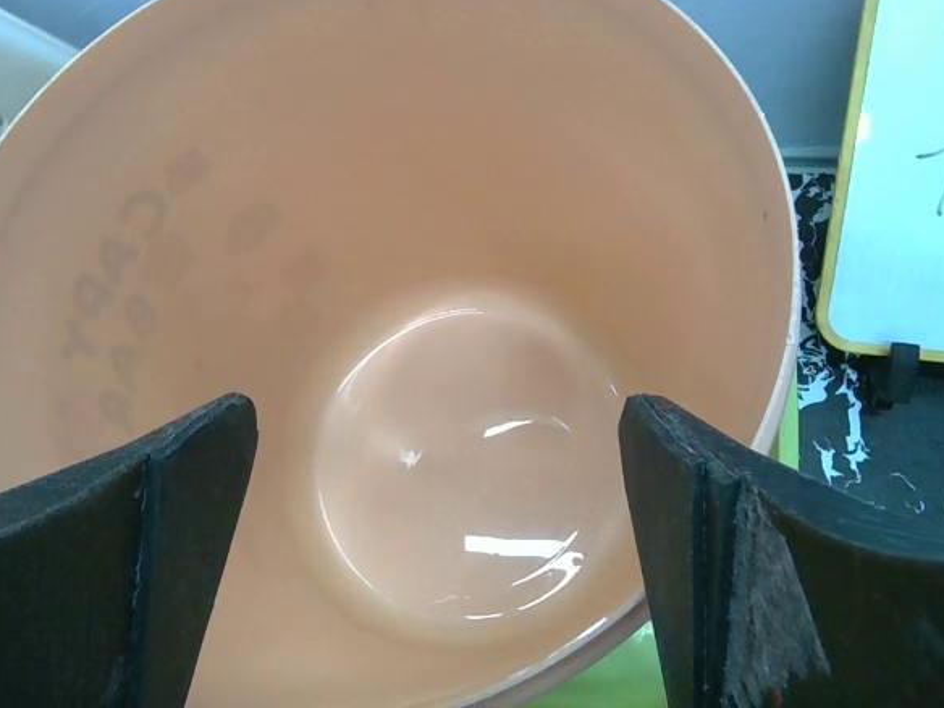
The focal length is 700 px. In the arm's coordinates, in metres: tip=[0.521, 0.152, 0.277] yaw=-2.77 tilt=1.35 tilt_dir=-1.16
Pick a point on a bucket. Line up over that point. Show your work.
Bucket: at (385, 194)
Spot straight below the gripper: (525, 549)
Error right in the picture ≈ -0.050 m
Error up in the picture ≈ 0.152 m
Picture right, in the arm's axes = (cos(yaw), sin(yaw)) = (cos(-2.77), sin(-2.77)) = (-0.932, -0.363)
Picture up, in the arm's axes = (-sin(yaw), cos(yaw)) = (0.363, -0.932)
Move = error right · picture right + error up · picture up = -0.050 · (-0.932, -0.363) + 0.152 · (0.363, -0.932) = (0.102, -0.124) m
Target = tip + move = (0.521, 0.152) + (0.102, -0.124) = (0.623, 0.028) m
Length of the move = √(0.102² + (-0.124)²) = 0.161 m
Lined up before the move (within 0.02 m)? 0.161 ≥ 0.02, so no
